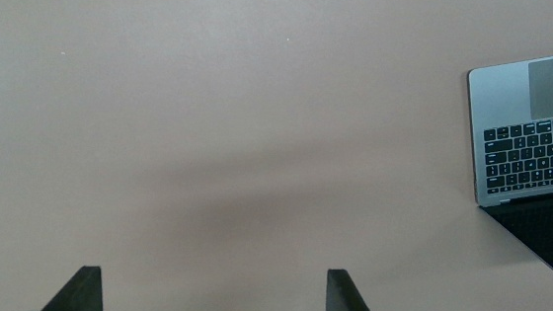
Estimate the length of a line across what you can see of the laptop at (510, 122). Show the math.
True size ≈ 23.8 cm
Endpoints: (510, 63), (510, 231)
Apparent size = 231 - 63 = 168 px
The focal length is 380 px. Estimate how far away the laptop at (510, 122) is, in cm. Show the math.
Depth = focal length · true size / apparent size = 380 · 23.8 / 168 = 53.8 cm
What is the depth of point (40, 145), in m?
0.578
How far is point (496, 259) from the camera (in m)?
0.595
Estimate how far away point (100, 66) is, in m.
0.557
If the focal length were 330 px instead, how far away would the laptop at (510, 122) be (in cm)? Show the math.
Depth = focal length · true size / apparent size = 330 · 23.8 / 168 = 46.8 cm
